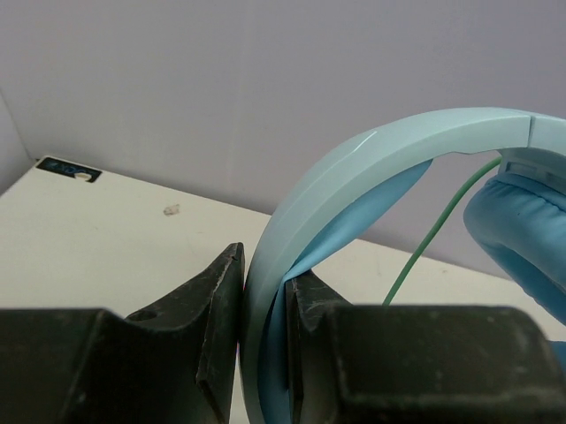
camera depth of the spot at 541,18 (centimetres):
37.4
Euclidean distance the spot at 393,142 to the spot at 541,18 (centimetres):
41.7
depth order the spot at 128,262 vs the spot at 393,142 - farther:
spot at 128,262
3D distance between the spot at 277,170 and the spot at 227,156 (centimetres):
8.7
camera-to-spot at 102,42 distance (centimetres):
47.9
